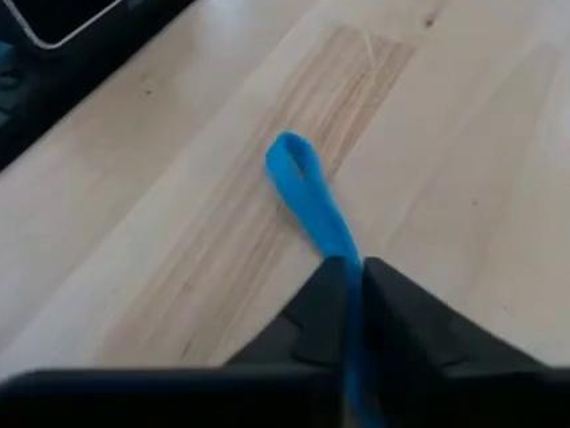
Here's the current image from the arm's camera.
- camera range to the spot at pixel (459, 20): 14 cm
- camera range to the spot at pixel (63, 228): 11 cm
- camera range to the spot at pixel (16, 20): 13 cm
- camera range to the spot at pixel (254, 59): 13 cm
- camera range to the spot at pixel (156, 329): 9 cm
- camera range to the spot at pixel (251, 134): 12 cm
